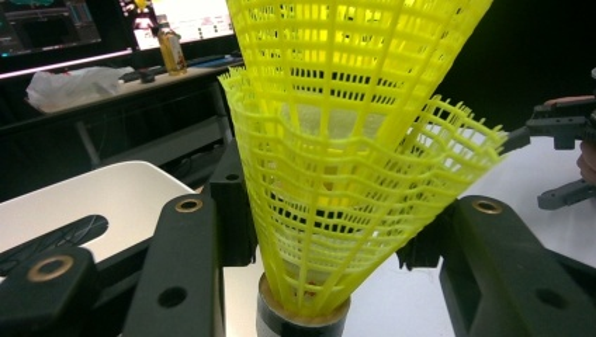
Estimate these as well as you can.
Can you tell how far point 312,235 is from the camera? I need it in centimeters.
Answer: The depth is 7.0 centimeters.
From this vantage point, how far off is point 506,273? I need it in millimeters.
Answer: About 57 millimeters.
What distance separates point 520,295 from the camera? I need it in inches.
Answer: 2.1 inches, roughly.
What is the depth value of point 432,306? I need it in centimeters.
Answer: Close to 27.0 centimeters.
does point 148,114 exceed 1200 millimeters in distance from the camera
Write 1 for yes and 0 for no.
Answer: 1
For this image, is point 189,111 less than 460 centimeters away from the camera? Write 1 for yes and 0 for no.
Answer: 1
